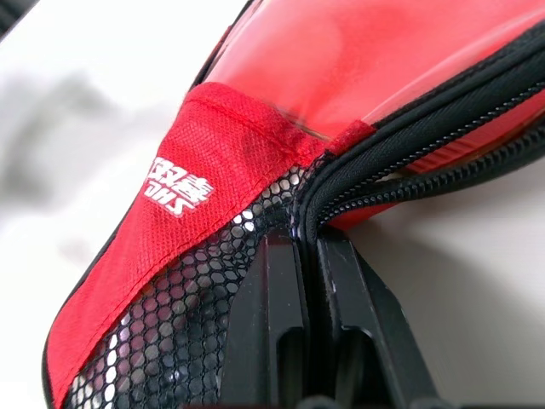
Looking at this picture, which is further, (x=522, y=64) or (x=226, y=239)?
(x=226, y=239)

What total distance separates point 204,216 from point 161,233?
0.014m

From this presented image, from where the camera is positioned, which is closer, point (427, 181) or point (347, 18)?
point (427, 181)

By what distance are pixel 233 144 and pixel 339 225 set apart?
0.140ft

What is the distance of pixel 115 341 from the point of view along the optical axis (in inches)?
3.98

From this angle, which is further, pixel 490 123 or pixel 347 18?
pixel 347 18

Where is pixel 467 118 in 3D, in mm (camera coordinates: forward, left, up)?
(66, -39, 17)

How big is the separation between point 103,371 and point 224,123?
8.5 centimetres

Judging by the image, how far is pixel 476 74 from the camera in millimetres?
64

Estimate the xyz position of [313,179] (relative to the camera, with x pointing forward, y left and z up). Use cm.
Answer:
(8.1, -1.1, 0.6)

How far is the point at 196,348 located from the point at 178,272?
22 mm

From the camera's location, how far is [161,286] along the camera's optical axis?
100 mm

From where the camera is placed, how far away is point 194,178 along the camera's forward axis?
109 mm

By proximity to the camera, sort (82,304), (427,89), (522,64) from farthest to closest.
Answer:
(82,304) > (427,89) > (522,64)

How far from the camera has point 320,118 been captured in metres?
0.104

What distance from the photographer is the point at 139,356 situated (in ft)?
0.318

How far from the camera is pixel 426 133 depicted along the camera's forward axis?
0.225 ft

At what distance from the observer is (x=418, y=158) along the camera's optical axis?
0.073 metres

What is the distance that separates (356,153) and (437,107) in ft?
0.061

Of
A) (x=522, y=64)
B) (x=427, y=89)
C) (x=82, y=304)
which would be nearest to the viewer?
(x=522, y=64)

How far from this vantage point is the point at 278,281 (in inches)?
2.68

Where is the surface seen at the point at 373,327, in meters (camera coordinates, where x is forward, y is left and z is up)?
(0.060, -0.019, -0.022)

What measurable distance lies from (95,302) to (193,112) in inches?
2.86
